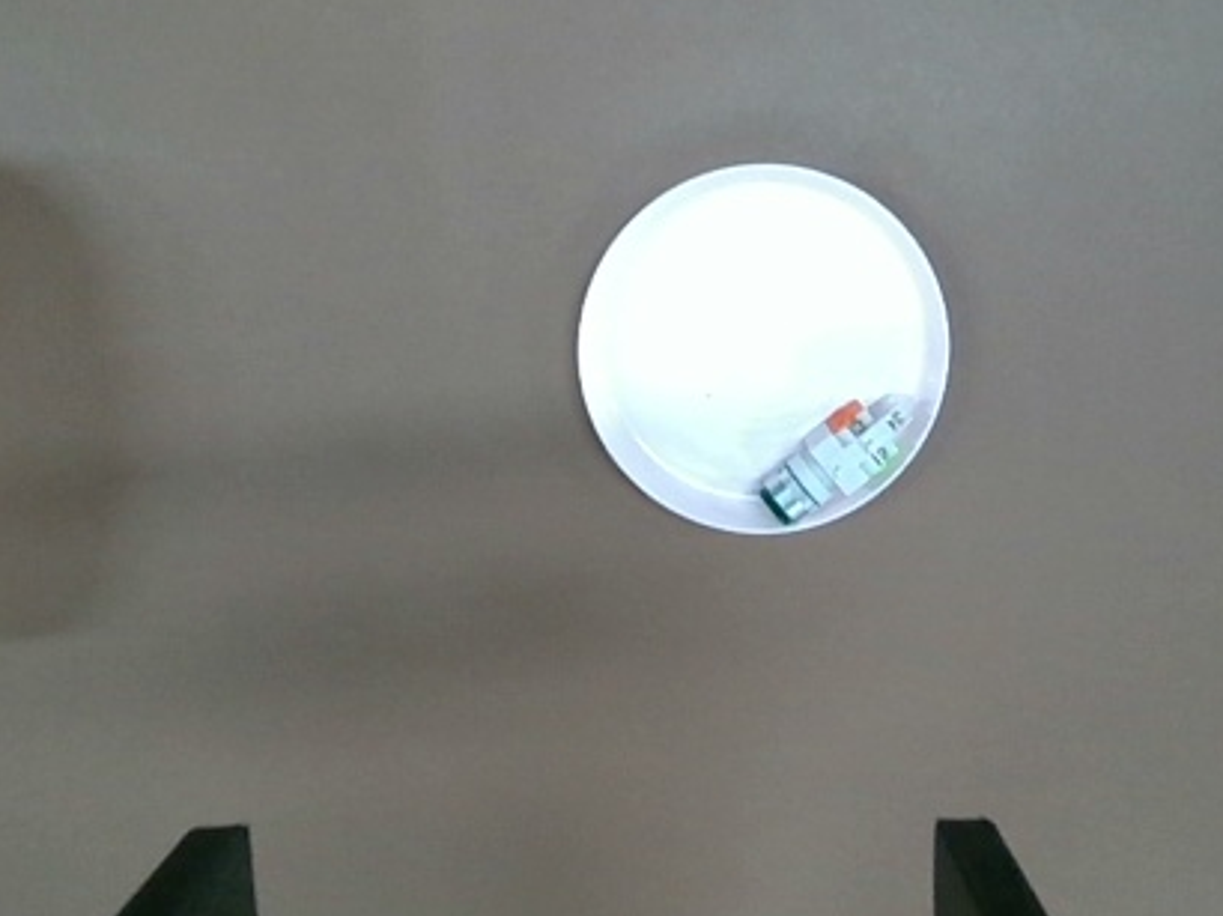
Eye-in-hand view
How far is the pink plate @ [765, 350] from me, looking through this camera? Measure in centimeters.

59.2

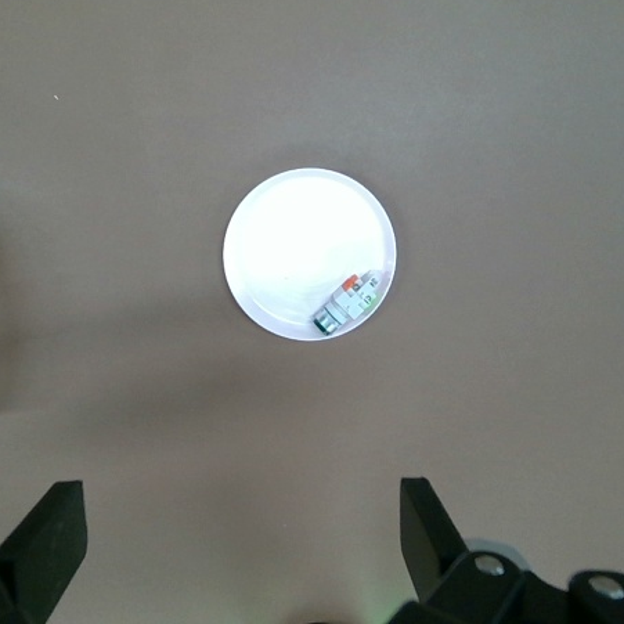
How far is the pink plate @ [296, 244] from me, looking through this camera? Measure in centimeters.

58.6

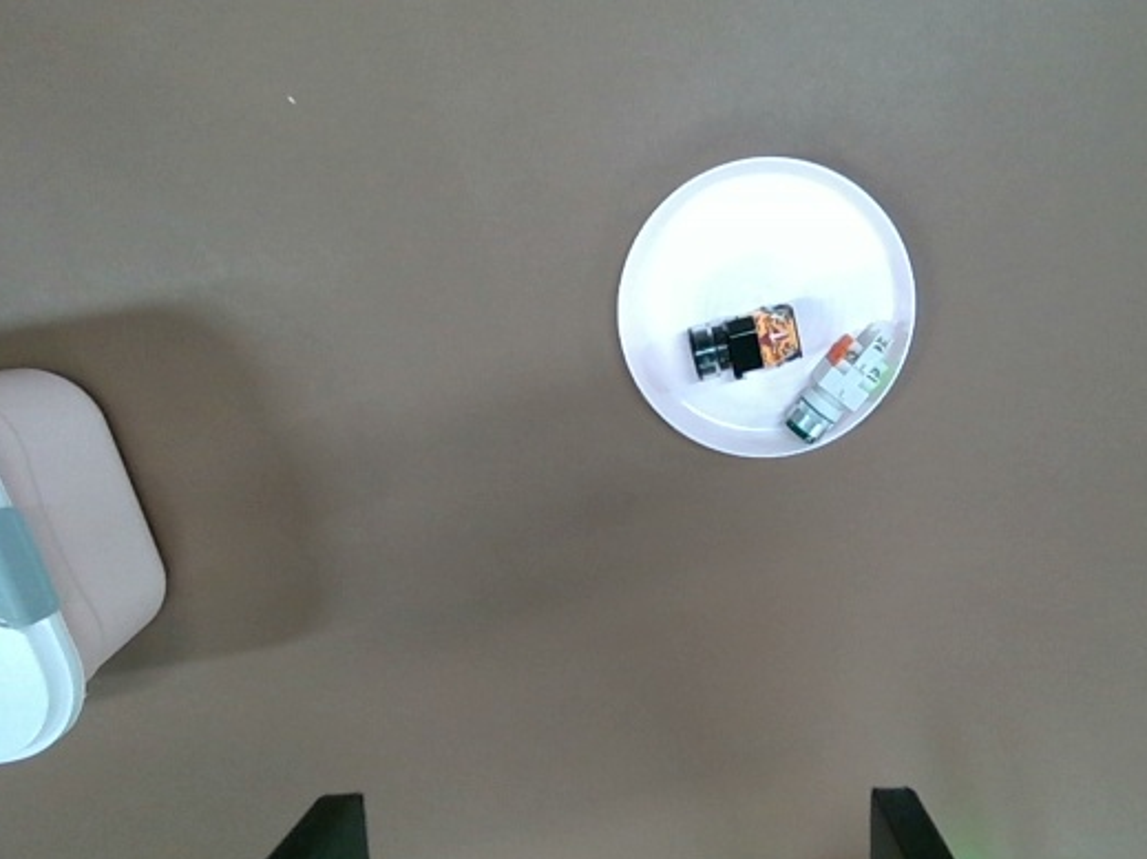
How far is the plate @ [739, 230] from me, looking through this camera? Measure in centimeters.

53.2

